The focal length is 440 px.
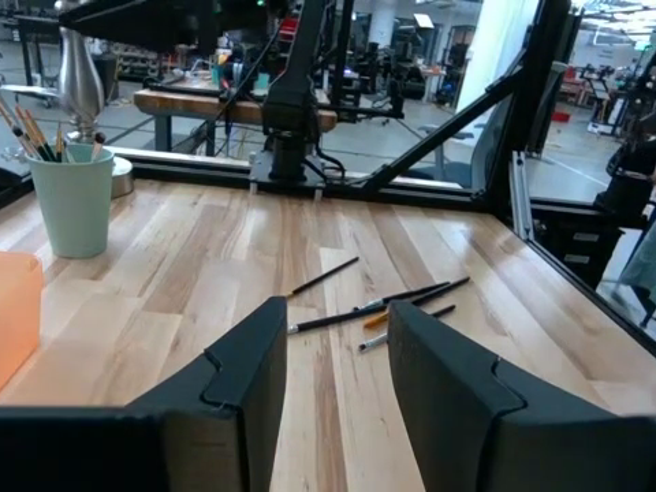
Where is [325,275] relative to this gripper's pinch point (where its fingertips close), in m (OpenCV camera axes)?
(-0.007, 0.013, 0.397)

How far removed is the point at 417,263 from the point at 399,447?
30.2 cm

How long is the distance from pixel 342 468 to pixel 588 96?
4.93 m

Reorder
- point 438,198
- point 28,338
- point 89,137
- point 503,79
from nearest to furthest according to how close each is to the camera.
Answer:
point 28,338 < point 89,137 < point 503,79 < point 438,198

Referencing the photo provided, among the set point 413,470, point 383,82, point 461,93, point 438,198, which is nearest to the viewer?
point 413,470

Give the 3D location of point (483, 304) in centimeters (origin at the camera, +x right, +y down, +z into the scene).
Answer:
(17.0, 6.4, 49.8)

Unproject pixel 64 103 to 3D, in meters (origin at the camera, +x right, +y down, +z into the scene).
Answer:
(-0.355, -0.193, 0.576)

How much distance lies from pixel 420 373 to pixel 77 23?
0.43 m

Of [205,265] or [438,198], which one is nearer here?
[205,265]

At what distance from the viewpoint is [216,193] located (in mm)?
718

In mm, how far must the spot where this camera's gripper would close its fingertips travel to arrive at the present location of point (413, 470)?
219

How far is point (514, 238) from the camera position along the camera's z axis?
0.70 m

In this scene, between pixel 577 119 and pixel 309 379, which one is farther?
pixel 577 119

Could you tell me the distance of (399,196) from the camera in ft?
2.57

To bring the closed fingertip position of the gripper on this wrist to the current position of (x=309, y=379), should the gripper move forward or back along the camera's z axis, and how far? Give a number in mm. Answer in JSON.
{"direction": "forward", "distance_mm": 236}

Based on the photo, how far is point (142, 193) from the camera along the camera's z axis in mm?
674

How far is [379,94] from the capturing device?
2.17m

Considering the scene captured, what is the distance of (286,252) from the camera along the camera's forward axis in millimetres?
549

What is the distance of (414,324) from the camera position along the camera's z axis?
92 millimetres

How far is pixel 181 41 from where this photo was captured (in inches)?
15.57

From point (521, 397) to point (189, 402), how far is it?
46 mm

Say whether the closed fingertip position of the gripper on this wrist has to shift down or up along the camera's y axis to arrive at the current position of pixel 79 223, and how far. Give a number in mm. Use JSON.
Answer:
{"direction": "up", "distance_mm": 44}

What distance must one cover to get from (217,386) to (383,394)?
0.30m

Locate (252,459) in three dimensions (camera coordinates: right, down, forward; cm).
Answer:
(-1.1, 3.1, 6.3)

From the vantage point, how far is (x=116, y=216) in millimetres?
584

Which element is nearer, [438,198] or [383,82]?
[438,198]
